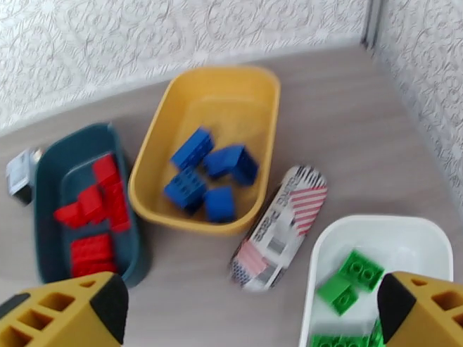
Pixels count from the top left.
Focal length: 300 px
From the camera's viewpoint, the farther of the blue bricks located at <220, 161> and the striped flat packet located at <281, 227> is the blue bricks.
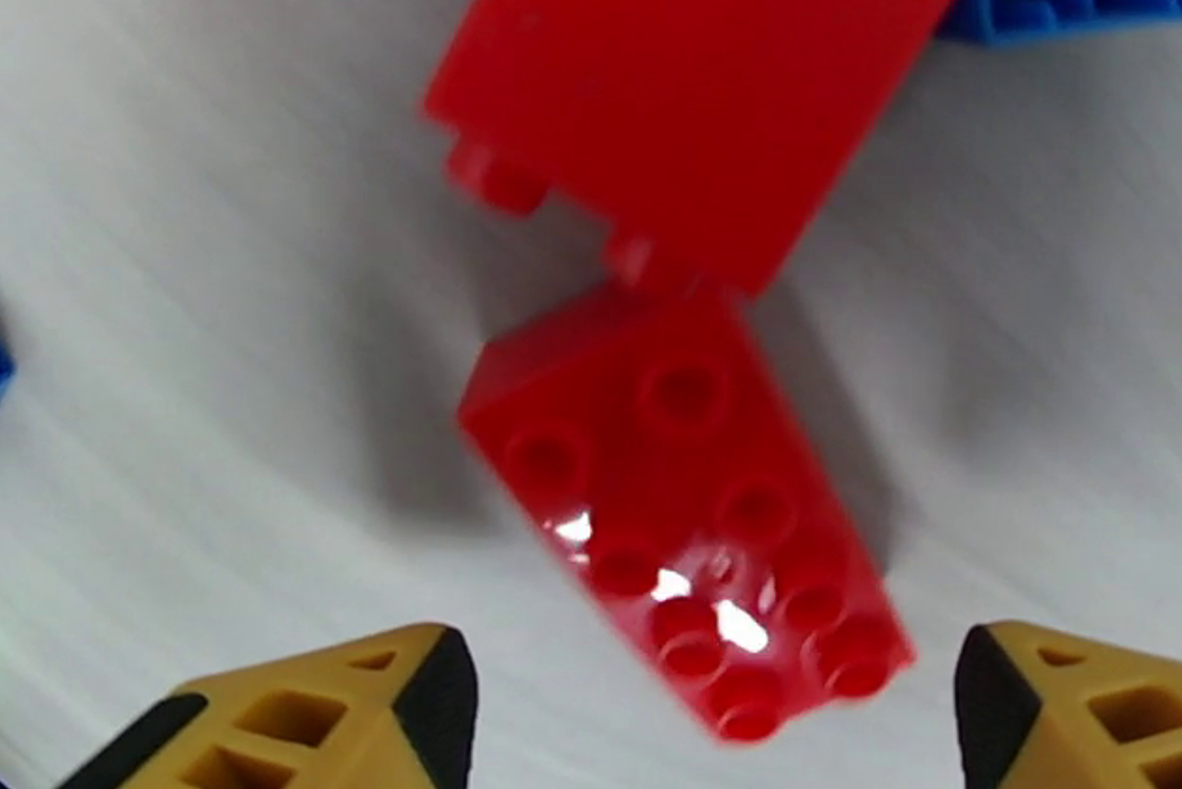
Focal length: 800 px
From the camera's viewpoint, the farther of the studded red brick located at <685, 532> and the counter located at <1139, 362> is the counter.
